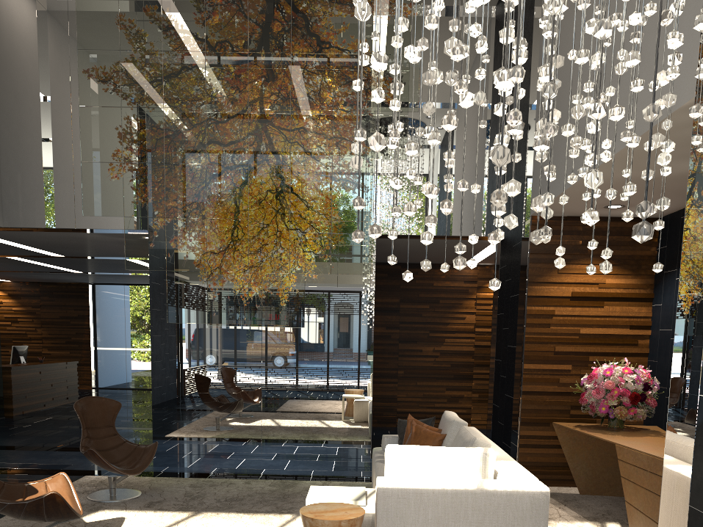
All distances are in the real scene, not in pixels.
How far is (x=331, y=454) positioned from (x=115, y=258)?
5.75m

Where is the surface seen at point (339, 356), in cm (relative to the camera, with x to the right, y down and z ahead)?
(-15, 114, 792)

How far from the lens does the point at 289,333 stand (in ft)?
26.2

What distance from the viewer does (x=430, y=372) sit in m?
10.7

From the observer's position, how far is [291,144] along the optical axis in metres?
7.27

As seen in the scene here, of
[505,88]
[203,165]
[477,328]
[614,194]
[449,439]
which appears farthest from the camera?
[477,328]

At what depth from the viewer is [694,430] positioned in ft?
9.97

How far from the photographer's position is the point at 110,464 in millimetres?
5315

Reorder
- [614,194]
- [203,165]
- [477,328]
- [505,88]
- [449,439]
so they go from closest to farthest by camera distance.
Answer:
1. [505,88]
2. [614,194]
3. [449,439]
4. [203,165]
5. [477,328]

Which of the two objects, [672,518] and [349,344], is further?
[349,344]

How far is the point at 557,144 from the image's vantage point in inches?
234

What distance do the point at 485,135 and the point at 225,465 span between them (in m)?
5.04

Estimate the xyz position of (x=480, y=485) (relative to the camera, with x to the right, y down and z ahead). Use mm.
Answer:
(768, 1293, 3576)

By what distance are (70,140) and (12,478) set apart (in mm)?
4133

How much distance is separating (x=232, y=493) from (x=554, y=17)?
5304 millimetres

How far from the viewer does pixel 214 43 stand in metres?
7.40

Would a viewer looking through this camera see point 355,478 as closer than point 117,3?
Yes

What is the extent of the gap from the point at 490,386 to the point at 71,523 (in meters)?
5.25

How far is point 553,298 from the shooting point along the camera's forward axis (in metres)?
6.59

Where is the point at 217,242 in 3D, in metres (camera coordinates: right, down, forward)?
(-1.47, -0.21, 7.18)

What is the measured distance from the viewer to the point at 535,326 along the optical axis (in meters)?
6.56

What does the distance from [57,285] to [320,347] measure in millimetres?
11624

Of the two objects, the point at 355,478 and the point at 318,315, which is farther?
the point at 318,315
